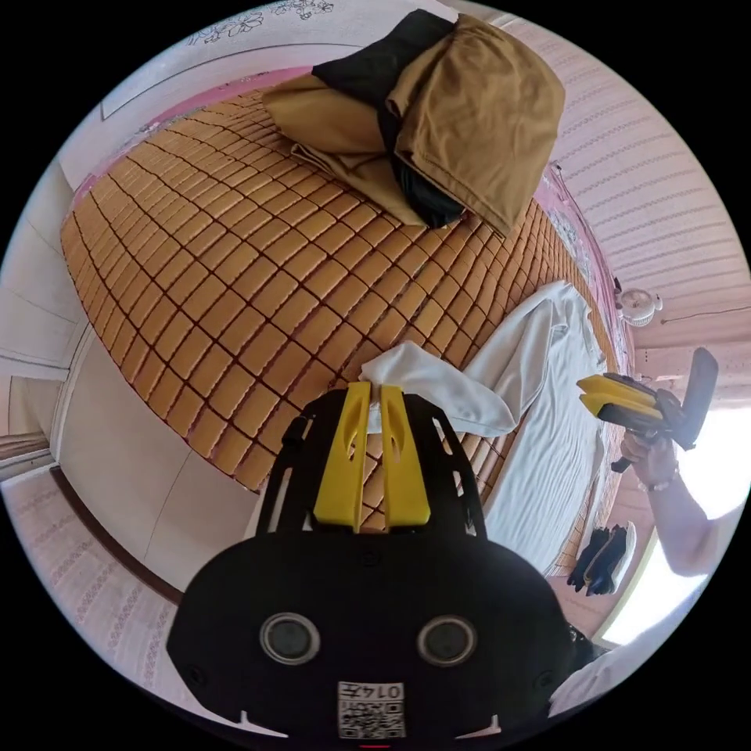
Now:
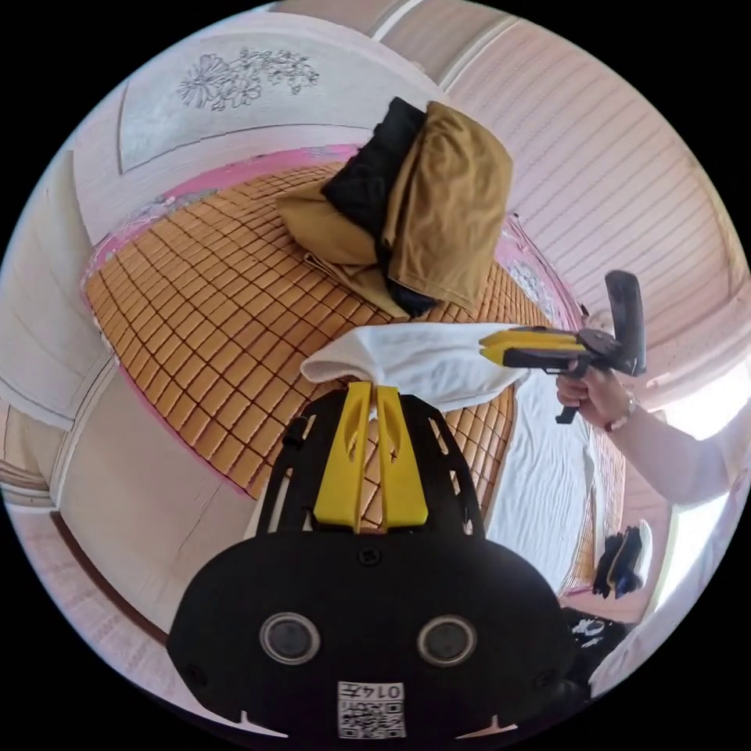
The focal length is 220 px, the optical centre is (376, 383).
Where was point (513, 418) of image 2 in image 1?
[540, 384]
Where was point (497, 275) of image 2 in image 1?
[536, 214]
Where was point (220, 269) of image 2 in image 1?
[187, 174]
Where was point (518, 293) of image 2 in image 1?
[557, 241]
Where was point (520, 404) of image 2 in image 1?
[549, 365]
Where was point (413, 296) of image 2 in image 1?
[432, 195]
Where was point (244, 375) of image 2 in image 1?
[189, 289]
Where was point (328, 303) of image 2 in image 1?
[316, 200]
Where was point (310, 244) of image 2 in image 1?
[298, 133]
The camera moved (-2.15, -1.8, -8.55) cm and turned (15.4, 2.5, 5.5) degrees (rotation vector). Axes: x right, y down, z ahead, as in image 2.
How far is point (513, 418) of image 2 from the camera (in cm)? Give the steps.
In image 1: (540, 384)
Lens distortion: too large to triangulate
Depth by eye ~ 39.2 cm
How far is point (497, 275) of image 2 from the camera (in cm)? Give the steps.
In image 1: (536, 214)
Lens distortion: too large to triangulate
Depth by eye ~ 61.2 cm
